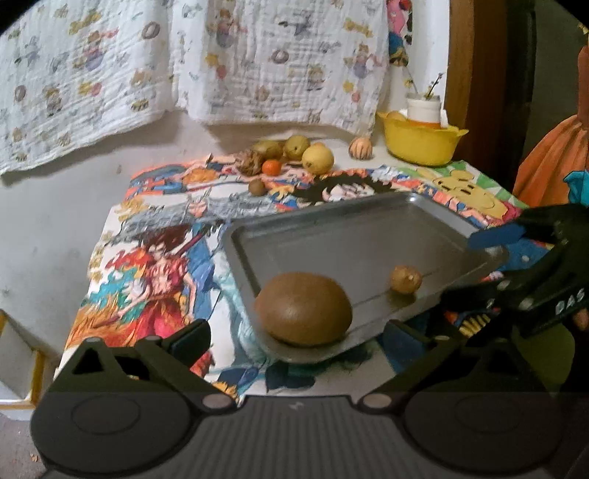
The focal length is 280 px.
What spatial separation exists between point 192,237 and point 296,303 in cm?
18.9

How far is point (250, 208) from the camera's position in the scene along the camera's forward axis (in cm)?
37.4

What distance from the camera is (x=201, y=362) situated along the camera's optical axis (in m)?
0.188

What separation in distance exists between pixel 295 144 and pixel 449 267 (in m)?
0.383

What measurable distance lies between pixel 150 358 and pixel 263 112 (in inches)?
20.71

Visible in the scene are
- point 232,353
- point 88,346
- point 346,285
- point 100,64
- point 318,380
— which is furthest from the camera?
point 100,64

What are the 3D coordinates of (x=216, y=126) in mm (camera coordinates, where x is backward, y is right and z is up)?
(-481, -160, 256)

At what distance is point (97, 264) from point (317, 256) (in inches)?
9.90

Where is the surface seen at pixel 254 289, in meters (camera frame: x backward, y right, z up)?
(-0.231, -0.037, -0.029)

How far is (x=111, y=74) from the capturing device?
33.5 cm

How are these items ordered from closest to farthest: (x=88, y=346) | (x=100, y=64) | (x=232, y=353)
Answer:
1. (x=88, y=346)
2. (x=232, y=353)
3. (x=100, y=64)

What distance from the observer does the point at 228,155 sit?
0.548m

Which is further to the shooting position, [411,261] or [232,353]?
[411,261]

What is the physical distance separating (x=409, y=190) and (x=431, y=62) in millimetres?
480

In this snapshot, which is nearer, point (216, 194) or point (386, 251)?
point (386, 251)

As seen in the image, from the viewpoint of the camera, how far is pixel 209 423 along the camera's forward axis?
4.9 centimetres

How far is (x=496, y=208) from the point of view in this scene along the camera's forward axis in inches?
16.22

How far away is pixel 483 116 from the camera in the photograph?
1.777 feet

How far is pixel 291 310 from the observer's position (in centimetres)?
17.2

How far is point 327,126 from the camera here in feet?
1.907

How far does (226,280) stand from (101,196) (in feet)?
1.480

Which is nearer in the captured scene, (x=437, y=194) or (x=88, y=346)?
(x=88, y=346)

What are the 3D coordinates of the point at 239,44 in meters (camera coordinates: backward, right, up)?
(-0.389, -0.107, 0.394)
